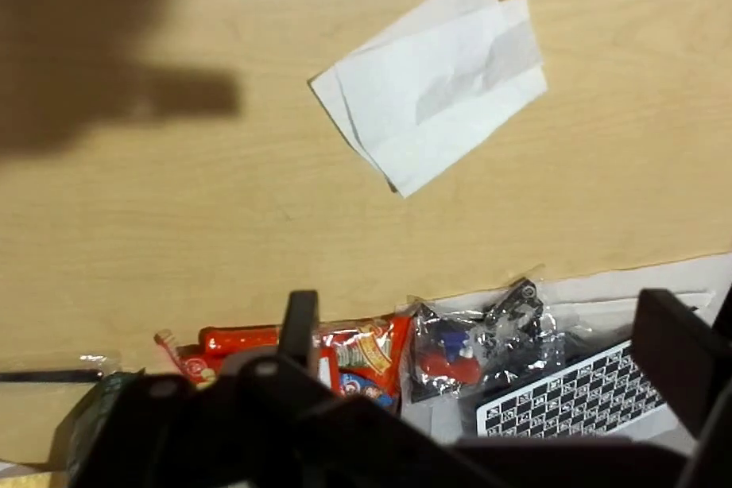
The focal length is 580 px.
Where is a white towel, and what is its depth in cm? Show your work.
Position in the image: (431, 87)
Edge pixels: (350, 144), (529, 20)
Apparent span = sqrt((529 - 350)^2 + (144 - 20)^2) = 218 px
Actual span: about 16.6 cm
Distance = focal length * actual span / apparent span = 580 * 16.6 / 218 = 44.2 cm
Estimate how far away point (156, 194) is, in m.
0.453
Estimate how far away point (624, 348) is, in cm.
68.4
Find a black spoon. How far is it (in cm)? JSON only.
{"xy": [19, 377], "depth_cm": 52.3}
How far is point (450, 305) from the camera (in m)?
0.608
